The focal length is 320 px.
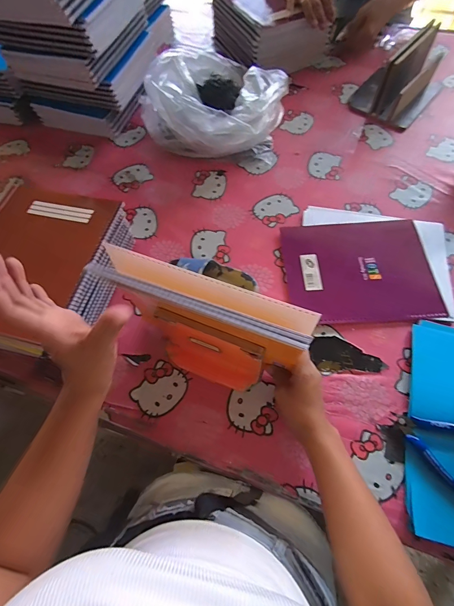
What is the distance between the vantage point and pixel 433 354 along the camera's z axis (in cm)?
48.0

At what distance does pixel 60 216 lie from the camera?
0.516m

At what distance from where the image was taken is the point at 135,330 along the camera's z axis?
526 mm

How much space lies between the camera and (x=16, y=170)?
0.730m

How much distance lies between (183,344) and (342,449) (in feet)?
0.877

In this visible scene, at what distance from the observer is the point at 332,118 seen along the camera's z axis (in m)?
0.732

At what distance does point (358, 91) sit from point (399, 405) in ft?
2.381

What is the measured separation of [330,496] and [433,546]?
162mm

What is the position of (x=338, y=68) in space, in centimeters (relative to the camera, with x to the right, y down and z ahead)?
(28.2, -59.3, 79.9)

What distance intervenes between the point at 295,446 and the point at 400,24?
47.92 inches

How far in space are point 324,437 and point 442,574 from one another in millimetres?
1097

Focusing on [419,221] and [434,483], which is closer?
[434,483]

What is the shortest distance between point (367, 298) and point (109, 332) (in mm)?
421

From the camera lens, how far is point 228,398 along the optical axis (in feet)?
1.547

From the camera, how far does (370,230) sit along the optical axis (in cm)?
58.1

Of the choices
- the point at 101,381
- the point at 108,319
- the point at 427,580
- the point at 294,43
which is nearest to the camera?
the point at 108,319

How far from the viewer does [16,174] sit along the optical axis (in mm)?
724

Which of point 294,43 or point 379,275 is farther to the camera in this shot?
point 294,43

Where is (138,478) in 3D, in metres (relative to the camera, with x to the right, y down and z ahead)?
(-0.136, 0.268, 0.483)

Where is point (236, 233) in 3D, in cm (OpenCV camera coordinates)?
(1.8, -13.4, 60.6)

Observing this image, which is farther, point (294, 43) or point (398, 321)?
point (294, 43)

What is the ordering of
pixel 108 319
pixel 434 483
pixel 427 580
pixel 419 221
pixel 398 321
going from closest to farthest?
pixel 108 319, pixel 434 483, pixel 398 321, pixel 419 221, pixel 427 580

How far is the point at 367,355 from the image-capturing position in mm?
489
